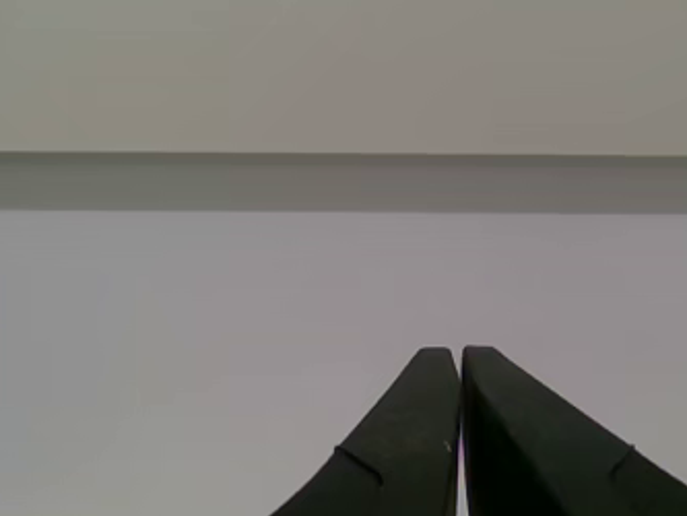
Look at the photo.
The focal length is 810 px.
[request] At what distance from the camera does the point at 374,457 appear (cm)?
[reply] Relative to the camera, the point at 374,457 sits at a depth of 7.2 centimeters.
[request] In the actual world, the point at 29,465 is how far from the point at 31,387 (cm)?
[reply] The actual distance between the point at 29,465 and the point at 31,387 is close to 6.3 centimeters.
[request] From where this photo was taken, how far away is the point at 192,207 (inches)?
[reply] The z-distance from the camera to the point at 192,207 is 20.8 inches.
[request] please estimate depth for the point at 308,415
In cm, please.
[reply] From where the picture was taken, the point at 308,415 is about 57.4 centimeters away.
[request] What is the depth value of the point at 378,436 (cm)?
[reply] From the lens, the point at 378,436 is about 7.7 centimeters away.
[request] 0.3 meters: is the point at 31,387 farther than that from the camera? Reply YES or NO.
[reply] YES
